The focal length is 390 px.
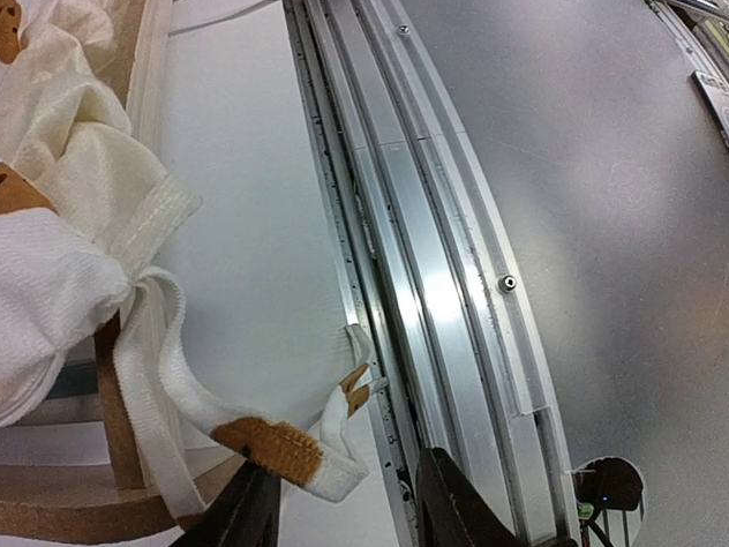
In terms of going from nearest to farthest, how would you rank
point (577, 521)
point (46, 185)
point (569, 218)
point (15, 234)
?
point (15, 234), point (46, 185), point (577, 521), point (569, 218)

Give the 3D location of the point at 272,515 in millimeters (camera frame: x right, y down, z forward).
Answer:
(-25, 68, 94)

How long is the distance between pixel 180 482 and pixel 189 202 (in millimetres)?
90

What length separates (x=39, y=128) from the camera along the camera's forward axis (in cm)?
9.3

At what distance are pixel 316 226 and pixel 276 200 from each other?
0.119 feet

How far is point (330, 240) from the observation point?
0.874ft

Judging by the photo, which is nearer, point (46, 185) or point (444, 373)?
point (46, 185)

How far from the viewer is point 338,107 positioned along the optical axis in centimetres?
29.1

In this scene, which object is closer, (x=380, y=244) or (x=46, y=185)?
(x=46, y=185)

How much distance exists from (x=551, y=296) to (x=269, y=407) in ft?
0.669

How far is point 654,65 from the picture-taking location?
34.6cm

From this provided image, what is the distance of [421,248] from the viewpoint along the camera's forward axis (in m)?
0.258

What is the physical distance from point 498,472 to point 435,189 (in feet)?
0.643

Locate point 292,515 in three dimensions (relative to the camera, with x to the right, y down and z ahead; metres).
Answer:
(-0.045, 0.154, 0.215)

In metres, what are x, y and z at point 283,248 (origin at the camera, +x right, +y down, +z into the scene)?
(-0.055, -0.017, 0.263)

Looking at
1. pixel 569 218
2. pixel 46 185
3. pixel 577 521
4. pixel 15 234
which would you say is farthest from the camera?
pixel 569 218

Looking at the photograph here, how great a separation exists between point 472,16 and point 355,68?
15.3 cm

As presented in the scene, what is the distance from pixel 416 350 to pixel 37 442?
0.298 m

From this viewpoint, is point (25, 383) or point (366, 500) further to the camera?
point (366, 500)

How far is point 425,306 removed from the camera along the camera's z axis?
0.814ft

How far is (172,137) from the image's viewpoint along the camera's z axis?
28.4 centimetres

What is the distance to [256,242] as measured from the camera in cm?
26.3

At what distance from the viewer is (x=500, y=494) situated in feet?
0.703
